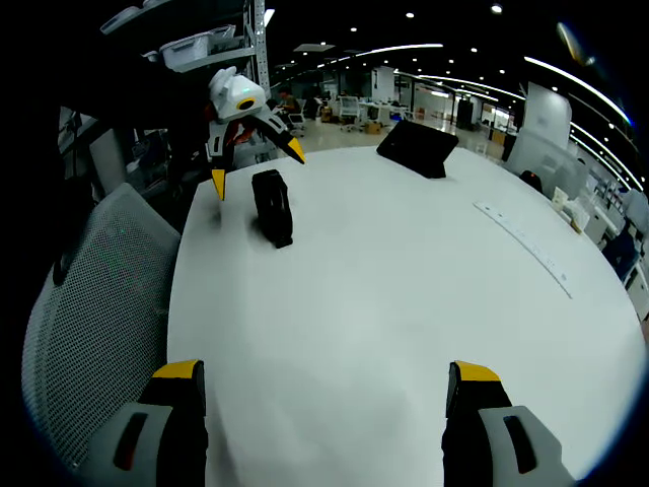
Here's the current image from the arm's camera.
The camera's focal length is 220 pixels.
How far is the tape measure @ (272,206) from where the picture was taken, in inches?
11.3 inches
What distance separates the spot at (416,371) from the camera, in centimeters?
16.0 centimeters
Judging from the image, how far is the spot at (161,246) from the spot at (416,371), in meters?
0.409 meters
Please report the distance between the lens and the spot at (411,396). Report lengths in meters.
0.144 meters
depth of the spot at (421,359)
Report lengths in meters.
0.168 meters
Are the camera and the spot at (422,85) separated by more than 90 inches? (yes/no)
yes
